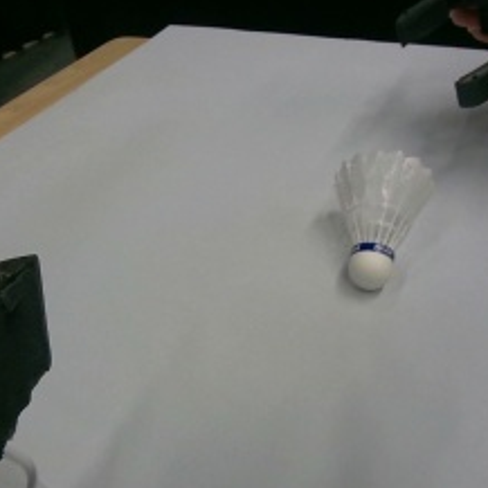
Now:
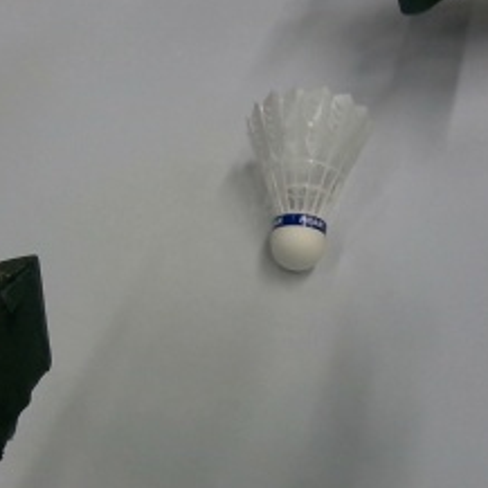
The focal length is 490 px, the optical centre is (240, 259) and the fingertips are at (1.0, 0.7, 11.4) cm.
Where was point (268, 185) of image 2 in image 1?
[348, 224]
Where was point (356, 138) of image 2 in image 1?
[422, 192]
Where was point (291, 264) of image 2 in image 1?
[364, 283]
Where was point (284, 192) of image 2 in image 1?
[362, 226]
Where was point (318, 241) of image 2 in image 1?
[387, 266]
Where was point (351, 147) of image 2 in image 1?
[418, 198]
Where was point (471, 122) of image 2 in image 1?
out of view
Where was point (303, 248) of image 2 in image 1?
[376, 269]
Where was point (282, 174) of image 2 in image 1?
[361, 213]
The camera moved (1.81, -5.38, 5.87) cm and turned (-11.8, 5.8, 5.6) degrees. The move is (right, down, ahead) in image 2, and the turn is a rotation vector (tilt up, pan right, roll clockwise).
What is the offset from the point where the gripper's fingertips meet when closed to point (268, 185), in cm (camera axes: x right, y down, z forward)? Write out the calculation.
Match in image 1: (348, 224)
Lens distortion: small
Corrected for the turn = (348, 224) rotated by (11.8, -5.8, -5.6) degrees = (291, 113)
Shift in y = 113 - 185 = -72 px
Pixels from centre = 113 - 259 = -146 px
Depth = (focal length * move down - pixels from centre * move ahead) / shift = (490 * (-5.38) - (-146) * 5.87) / (-72) = (-2636.2 - (-857.02)) / (-72) = -1779.18 / (-72) = 24.7 cm
Right of the camera = (x - centre x) * depth / focal length = (268 - 240) * 24.7 / 490 = 1.4 cm
Down from the camera = (y - centre y) * depth / focal length = (185 - 259) * 24.7 / 490 = -3.7 cm
Offset = (right, down, depth) - fingertips = (1.4, -3.7, 24.7) - (1.0, 0.7, 11.4) = (0.4, -4.4, 13.3) cm
Would closing now pinch that exact spot? no
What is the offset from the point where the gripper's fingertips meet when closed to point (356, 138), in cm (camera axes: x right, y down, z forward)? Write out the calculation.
Match in image 1: (422, 192)
Lens distortion: small
Corrected for the turn = (422, 192) rotated by (11.8, -5.8, -5.6) degrees = (363, 73)
Shift in y = 73 - 138 = -65 px
Pixels from centre = 73 - 259 = -186 px
Depth = (focal length * move down - pixels from centre * move ahead) / shift = (490 * (-5.38) - (-186) * 5.87) / (-65) = (-2636.2 - (-1091.82)) / (-65) = -1544.38 / (-65) = 23.8 cm
Right of the camera = (x - centre x) * depth / focal length = (356 - 240) * 23.8 / 490 = 5.6 cm
Down from the camera = (y - centre y) * depth / focal length = (138 - 259) * 23.8 / 490 = -5.9 cm
Offset = (right, down, depth) - fingertips = (5.6, -5.9, 23.8) - (1.0, 0.7, 11.4) = (4.6, -6.6, 12.4) cm
Would closing now pinch that exact spot? no
